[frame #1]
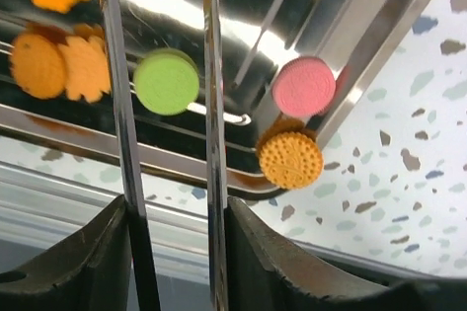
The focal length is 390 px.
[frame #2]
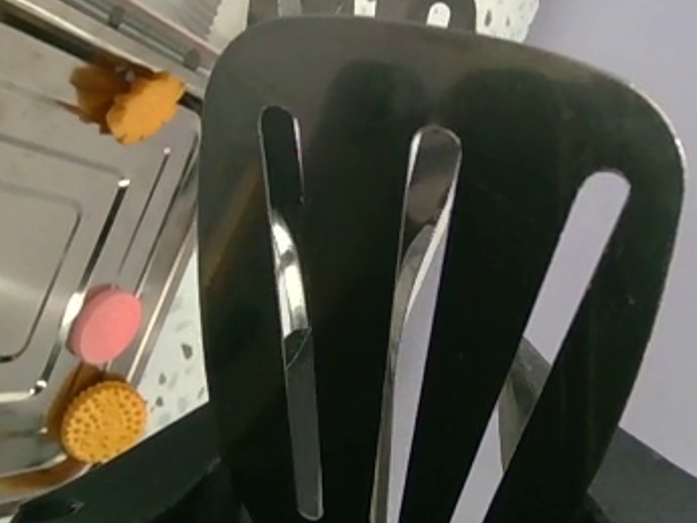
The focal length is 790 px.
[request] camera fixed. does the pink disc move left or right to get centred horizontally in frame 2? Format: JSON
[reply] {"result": "right"}
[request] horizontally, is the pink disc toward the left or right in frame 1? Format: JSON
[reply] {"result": "right"}
